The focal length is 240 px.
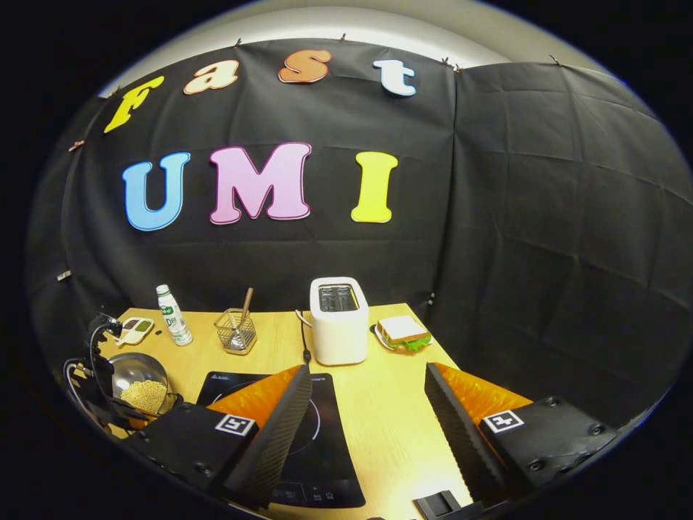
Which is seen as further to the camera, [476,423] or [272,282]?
[272,282]

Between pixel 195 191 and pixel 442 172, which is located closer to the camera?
pixel 195 191

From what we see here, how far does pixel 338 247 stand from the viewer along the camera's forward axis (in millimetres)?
898

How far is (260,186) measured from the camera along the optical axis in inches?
30.08

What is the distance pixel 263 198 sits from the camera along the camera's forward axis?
0.779m

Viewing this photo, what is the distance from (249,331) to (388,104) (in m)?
1.087

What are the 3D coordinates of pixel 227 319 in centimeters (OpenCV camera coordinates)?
(-33.8, 18.5, 56.8)

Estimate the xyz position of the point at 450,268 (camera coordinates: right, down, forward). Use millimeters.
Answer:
(473, 41, 976)

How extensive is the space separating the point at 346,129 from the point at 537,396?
1.419 m

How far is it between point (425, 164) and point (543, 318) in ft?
2.780

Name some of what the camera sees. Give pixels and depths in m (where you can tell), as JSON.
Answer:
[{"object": "sandwich", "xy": [401, 332], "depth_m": 0.543}, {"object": "cooktop", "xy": [329, 448]}, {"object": "pot", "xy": [141, 383]}]

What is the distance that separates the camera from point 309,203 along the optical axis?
0.824 meters

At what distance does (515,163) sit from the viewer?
0.633 metres

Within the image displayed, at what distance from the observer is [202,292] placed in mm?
812

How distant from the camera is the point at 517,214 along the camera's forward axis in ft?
2.178

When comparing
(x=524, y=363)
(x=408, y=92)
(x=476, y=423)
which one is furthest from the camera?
(x=408, y=92)

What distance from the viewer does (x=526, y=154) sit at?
57.9 centimetres

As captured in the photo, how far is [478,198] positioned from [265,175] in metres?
0.847
